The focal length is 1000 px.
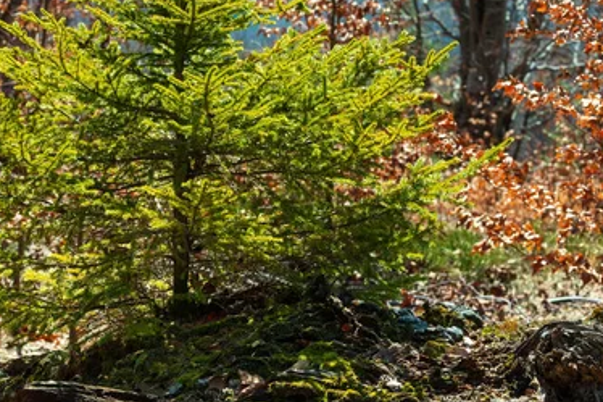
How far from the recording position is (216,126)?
4.24 meters

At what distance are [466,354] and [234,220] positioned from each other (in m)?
1.21

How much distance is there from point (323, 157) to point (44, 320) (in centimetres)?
152

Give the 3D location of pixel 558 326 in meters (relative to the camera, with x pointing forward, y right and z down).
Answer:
(4.15, 1.06, 0.52)

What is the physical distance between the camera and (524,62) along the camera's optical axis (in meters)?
15.3

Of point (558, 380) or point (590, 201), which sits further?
point (590, 201)

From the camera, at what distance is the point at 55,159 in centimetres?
443

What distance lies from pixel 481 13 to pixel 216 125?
12.6 m

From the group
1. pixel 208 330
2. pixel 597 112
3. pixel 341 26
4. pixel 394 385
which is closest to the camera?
pixel 394 385

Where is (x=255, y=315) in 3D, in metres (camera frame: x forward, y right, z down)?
(4.92, -0.23, 0.56)

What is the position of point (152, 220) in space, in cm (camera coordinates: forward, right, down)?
(452, -67, 9)

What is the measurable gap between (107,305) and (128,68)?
1152 millimetres

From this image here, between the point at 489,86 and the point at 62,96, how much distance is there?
11623 mm

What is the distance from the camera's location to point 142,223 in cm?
488

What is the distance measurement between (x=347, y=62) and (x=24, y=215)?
174cm

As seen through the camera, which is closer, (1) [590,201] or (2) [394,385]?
(2) [394,385]

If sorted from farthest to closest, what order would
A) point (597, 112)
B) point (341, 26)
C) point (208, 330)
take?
point (341, 26)
point (597, 112)
point (208, 330)

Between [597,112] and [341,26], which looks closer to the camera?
[597,112]

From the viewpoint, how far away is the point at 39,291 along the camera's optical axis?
4.81 meters

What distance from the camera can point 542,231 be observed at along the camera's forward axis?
40.0ft

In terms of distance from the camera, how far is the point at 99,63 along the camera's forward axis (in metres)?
4.62

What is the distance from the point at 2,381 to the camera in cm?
511

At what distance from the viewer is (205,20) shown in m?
4.44
